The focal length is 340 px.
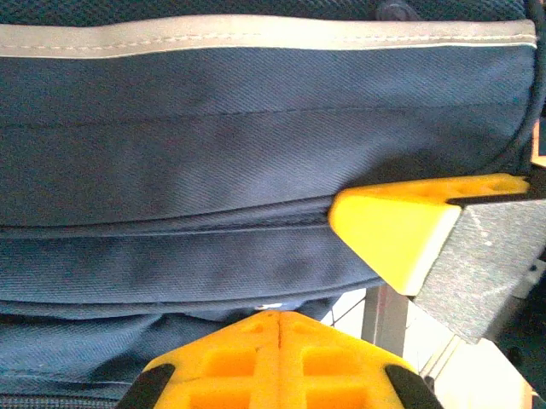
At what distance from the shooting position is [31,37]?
0.319 feet

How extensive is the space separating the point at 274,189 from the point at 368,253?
39 millimetres

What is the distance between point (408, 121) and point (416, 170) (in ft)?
0.06

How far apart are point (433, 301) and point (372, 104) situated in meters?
0.07

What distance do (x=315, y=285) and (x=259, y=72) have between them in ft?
0.26

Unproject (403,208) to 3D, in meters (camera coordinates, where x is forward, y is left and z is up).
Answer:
(0.106, -0.041, -0.001)

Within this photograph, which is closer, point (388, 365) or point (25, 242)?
point (388, 365)

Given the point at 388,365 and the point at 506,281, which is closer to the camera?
the point at 388,365

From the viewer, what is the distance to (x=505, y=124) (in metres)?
0.13

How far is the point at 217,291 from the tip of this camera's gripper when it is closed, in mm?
34

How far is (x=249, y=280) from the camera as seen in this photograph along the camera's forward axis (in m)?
0.12

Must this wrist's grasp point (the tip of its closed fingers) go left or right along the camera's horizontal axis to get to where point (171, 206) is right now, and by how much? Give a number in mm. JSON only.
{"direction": "left", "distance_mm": 34}

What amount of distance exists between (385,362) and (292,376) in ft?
0.06

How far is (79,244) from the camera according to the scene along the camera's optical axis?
11.5 centimetres

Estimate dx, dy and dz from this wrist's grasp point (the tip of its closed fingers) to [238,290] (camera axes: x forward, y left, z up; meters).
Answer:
(0.028, 0.013, 0.004)

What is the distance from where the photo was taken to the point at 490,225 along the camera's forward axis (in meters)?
0.10

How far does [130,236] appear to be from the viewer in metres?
0.12

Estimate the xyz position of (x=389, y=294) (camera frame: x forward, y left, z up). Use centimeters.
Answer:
(40.1, -14.1, -10.5)

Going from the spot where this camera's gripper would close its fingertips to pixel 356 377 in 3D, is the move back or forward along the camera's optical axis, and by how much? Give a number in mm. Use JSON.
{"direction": "back", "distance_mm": 33}

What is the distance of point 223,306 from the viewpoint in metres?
0.12

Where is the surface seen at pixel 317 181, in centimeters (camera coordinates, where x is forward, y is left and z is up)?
(11.5, -1.6, 0.9)

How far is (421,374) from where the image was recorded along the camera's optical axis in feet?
1.77

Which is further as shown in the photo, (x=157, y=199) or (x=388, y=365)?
(x=157, y=199)

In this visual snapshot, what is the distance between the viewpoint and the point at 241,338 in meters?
0.07
